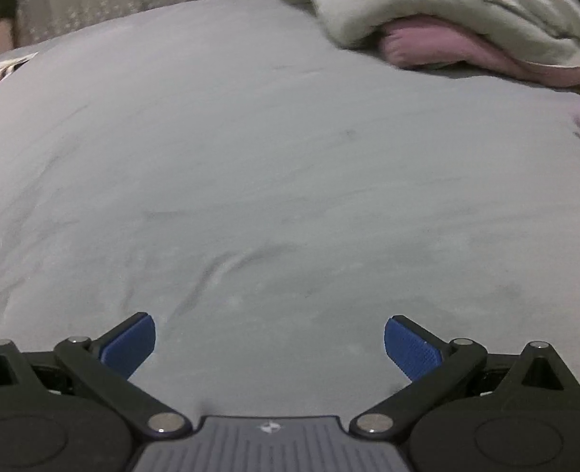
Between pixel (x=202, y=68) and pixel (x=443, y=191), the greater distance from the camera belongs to pixel (x=202, y=68).
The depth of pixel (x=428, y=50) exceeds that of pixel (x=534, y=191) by 18.5 cm.
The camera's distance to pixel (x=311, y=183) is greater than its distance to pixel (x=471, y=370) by 22.8 cm.
